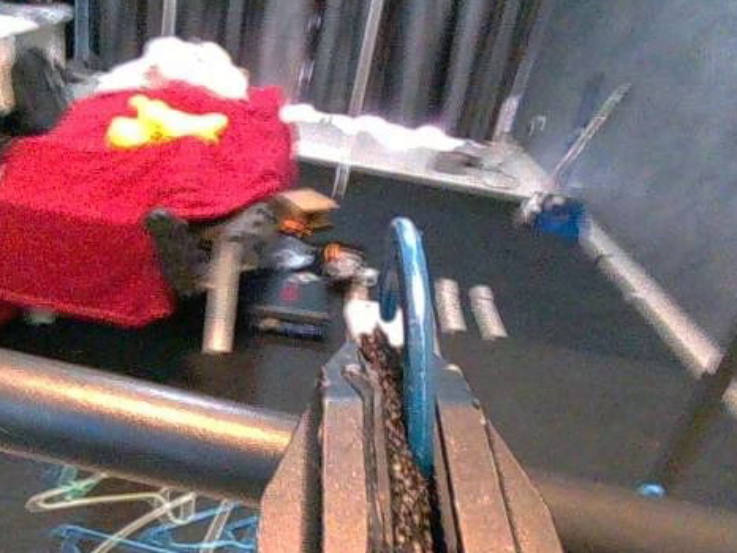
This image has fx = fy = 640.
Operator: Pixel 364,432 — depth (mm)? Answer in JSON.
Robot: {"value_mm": 80}
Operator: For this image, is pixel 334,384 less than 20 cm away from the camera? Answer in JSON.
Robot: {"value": true}
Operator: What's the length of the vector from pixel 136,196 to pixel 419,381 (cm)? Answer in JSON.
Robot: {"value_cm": 122.1}
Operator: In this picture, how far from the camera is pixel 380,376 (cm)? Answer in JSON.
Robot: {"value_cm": 9.3}
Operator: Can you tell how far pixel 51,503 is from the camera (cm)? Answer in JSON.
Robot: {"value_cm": 103.4}
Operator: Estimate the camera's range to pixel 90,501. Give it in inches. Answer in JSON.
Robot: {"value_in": 41.5}
